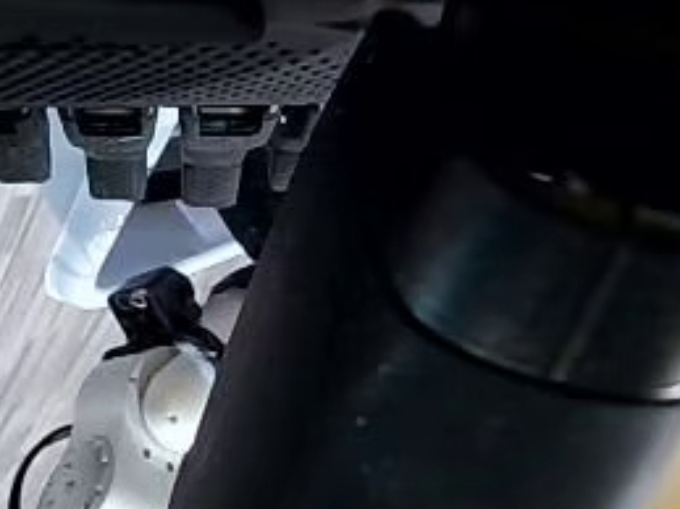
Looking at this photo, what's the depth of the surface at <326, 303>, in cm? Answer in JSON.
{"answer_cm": 6.5}

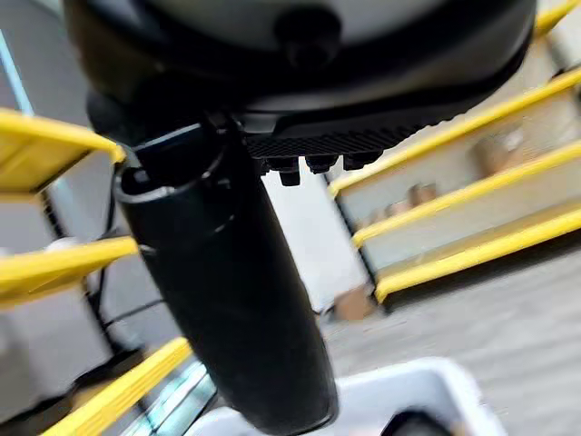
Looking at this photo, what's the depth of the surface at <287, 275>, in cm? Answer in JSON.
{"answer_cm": 8.2}

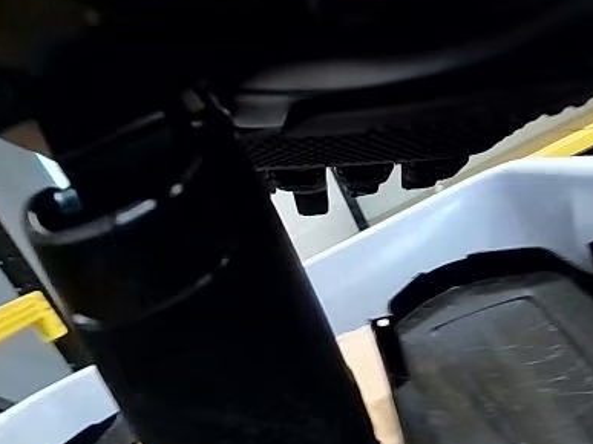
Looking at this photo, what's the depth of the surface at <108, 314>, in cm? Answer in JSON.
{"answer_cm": 6.2}

